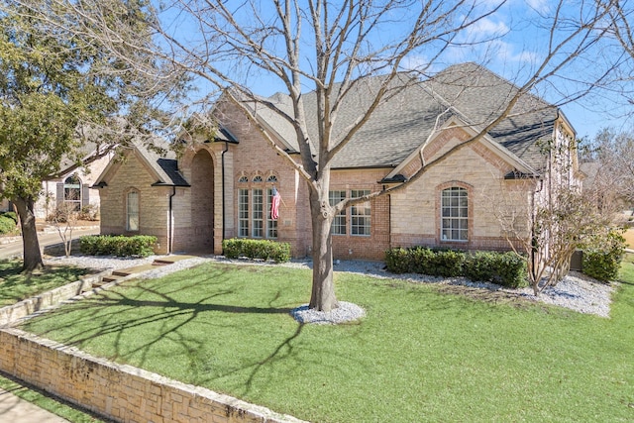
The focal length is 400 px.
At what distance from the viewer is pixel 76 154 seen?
14.6 m

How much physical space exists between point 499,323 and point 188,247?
15.7 meters

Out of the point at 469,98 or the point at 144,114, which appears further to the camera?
the point at 469,98

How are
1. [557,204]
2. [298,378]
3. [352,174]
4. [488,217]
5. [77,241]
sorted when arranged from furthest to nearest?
1. [77,241]
2. [352,174]
3. [488,217]
4. [557,204]
5. [298,378]

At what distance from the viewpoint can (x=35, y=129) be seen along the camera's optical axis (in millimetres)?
13031

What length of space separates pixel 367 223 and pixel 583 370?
1082 centimetres

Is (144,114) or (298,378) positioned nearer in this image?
(298,378)

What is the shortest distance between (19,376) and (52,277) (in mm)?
6889

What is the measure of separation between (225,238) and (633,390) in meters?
15.8

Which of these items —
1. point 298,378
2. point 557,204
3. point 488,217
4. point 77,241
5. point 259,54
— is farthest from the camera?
point 77,241

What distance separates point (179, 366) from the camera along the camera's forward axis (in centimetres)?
784

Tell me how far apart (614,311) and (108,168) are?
22817 mm

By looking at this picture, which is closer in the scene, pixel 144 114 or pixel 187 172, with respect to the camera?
pixel 144 114

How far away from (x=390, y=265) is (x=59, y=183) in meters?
31.7

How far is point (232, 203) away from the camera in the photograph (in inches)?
766

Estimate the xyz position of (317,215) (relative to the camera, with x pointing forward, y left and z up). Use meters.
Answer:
(10.31, -0.01, -0.10)

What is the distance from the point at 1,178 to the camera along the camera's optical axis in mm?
13336

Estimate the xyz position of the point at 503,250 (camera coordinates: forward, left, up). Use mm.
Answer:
(14164, -6608, -1367)

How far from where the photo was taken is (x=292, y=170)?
1798 centimetres

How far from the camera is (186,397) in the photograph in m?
6.72

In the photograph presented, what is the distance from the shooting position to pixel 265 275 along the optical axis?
14367 mm

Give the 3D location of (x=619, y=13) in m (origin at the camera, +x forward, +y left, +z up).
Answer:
(8.06, -6.10, 3.99)

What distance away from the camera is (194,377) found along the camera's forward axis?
7352 millimetres
